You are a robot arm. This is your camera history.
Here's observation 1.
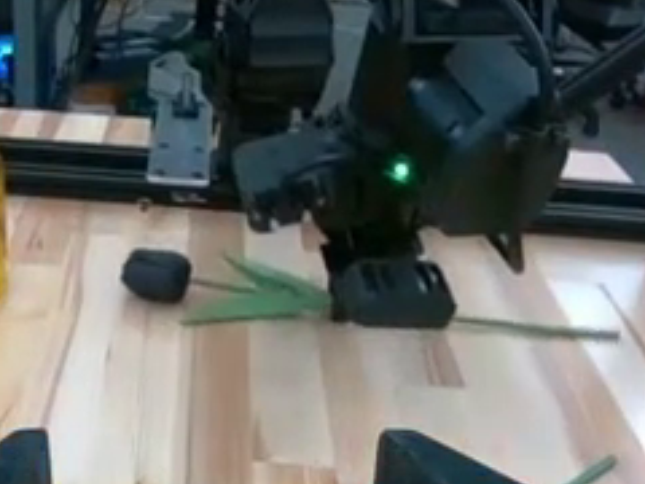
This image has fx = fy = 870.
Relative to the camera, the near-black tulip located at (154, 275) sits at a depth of 22.6 inches.
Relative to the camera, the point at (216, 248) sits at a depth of 26.0 inches.
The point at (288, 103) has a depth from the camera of 26.6 inches.
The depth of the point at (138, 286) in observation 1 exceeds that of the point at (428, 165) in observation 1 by 5.2 inches.
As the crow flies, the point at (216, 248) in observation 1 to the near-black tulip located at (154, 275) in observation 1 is 3.6 inches.
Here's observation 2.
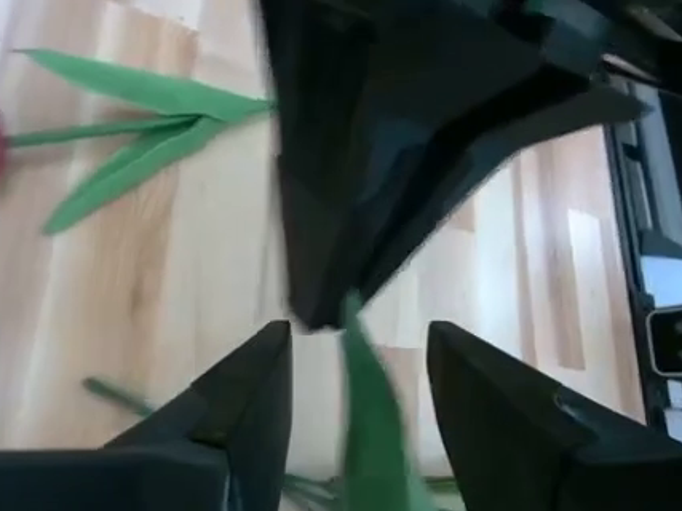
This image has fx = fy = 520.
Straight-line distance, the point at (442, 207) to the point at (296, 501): 6.5 inches.
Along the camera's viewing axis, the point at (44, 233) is 7.7 inches out.
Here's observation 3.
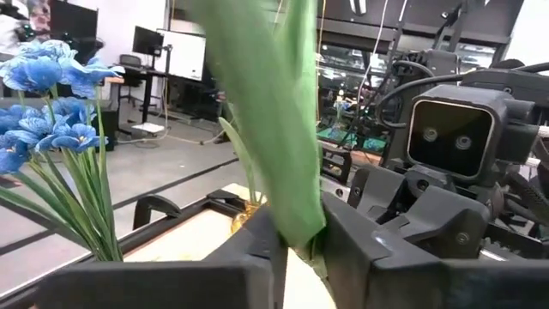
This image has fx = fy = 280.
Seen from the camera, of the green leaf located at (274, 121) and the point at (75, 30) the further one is the point at (75, 30).
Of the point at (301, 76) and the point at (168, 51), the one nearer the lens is the point at (301, 76).
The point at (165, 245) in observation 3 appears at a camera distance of 19.7 inches.
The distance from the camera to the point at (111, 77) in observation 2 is 8.7 inches.
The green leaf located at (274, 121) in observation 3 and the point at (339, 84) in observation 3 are 186.4 inches apart.
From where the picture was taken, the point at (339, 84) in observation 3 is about 178.9 inches away.
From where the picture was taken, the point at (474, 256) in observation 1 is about 28.0 inches away.
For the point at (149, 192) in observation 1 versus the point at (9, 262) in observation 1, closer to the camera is the point at (9, 262) in observation 1.
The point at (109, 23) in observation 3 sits 165.4 inches from the camera.
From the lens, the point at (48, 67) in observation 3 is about 6.8 inches away.
